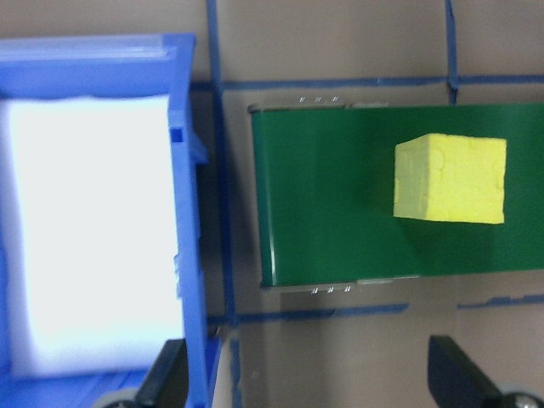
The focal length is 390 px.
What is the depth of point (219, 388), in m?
0.40
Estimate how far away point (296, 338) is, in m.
0.40
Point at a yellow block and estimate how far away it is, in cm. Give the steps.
Pixel: (448, 176)
Endpoints: (448, 220), (451, 135)
Span in pixels = √((451 - 448)² + (220 - 135)²) = 85 px
Actual span ≈ 6.2 cm
Distance = focal length · actual span / span in pixels = 390 · 6.2 / 85 = 28.4 cm
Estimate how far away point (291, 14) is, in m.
0.39
